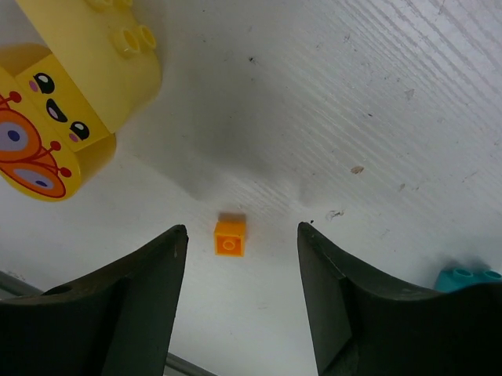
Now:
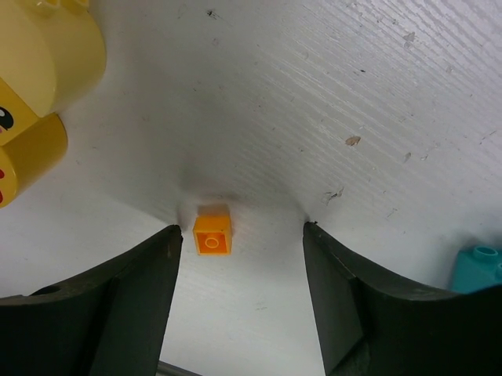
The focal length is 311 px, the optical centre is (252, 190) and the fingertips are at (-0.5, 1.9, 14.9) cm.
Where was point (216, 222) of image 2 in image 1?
[233, 228]
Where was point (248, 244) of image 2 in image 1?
[259, 249]
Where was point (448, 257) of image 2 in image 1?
[431, 275]
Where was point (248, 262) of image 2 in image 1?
[257, 264]
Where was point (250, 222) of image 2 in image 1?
[263, 230]
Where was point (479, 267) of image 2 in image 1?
[456, 286]
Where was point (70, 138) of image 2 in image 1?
[118, 146]
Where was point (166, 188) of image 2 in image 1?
[194, 195]
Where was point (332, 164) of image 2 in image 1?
[338, 187]
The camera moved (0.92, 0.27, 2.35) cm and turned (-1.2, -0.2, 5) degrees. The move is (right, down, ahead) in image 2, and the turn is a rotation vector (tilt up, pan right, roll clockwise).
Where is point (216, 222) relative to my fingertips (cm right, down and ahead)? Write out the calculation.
Same point in image 1: (233, 228)
Lens distortion: small
Without the rotation = (233, 228) rotated by (1.2, 0.2, -5) degrees = (237, 223)
Disparity in x = 237 - 216 = 21 px
Pixels from centre = 237 - 252 = -15 px
Depth = (focal length * move right - pixels from centre * move ahead) / disparity = (311 * 0.92 - (-15) * 2.35) / 21 = (286.12 - (-35.25)) / 21 = 321.37 / 21 = 15.3 cm
Right of the camera = (x - centre x) * depth / focal length = (216 - 252) * 15.3 / 311 = -1.8 cm
Down from the camera = (y - centre y) * depth / focal length = (222 - 190) * 15.3 / 311 = 1.6 cm
From the fingertips = (right, down, depth) - fingertips = (-1.8, 1.6, 15.3) - (-0.5, 1.9, 14.9) = (-1.3, -0.3, 0.4) cm
Would the fingertips close on that exact spot? yes
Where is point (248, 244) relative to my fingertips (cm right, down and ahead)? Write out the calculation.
Same point in image 1: (259, 249)
Lens distortion: small
Without the rotation = (259, 249) rotated by (1.2, 0.2, -5) degrees = (265, 241)
Disparity in x = 265 - 248 = 17 px
Pixels from centre = 265 - 252 = 13 px
Depth = (focal length * move right - pixels from centre * move ahead) / disparity = (311 * 0.92 - 13 * 2.35) / 17 = (286.12 - 30.55) / 17 = 255.57 / 17 = 15.0 cm
Right of the camera = (x - centre x) * depth / focal length = (248 - 252) * 15.0 / 311 = -0.2 cm
Down from the camera = (y - centre y) * depth / focal length = (244 - 190) * 15.0 / 311 = 2.6 cm
From the fingertips = (right, down, depth) - fingertips = (-0.2, 2.6, 15.0) - (-0.5, 1.9, 14.9) = (0.3, 0.7, 0.1) cm
Would the fingertips close on that exact spot? yes
